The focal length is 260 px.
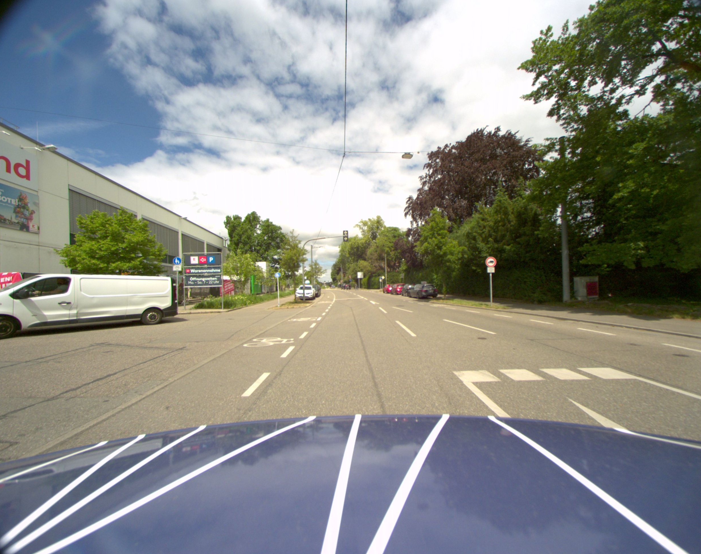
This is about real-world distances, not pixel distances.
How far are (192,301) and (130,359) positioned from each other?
18119mm

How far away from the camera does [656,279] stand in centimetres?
1296

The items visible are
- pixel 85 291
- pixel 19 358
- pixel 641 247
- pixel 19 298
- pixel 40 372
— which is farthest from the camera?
pixel 641 247

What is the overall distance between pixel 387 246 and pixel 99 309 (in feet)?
211

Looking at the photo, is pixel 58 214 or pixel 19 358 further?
pixel 58 214

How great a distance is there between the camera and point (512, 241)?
1647 centimetres

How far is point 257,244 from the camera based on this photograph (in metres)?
51.3

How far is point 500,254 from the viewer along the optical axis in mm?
16784

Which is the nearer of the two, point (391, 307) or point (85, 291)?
point (85, 291)

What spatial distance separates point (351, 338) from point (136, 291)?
839 centimetres

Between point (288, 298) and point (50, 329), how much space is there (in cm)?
2197

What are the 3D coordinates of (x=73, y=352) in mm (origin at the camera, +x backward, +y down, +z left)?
(-6766, 1922, 7002)

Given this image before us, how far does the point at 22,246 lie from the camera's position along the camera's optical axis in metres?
17.0

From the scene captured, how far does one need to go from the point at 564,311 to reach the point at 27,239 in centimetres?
3156

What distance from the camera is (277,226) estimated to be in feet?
182

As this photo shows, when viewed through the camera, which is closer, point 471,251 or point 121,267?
point 121,267

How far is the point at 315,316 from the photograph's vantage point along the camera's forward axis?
45.2 feet

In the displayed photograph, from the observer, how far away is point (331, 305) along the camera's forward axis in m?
20.2

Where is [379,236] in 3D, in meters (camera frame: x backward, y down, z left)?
(-69.65, -10.86, -7.87)

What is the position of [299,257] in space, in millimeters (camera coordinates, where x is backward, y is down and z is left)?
(-19693, -1478, 3757)

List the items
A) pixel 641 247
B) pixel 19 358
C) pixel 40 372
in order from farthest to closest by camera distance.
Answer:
pixel 641 247 → pixel 19 358 → pixel 40 372

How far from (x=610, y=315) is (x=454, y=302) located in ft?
29.2

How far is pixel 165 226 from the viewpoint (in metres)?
32.5
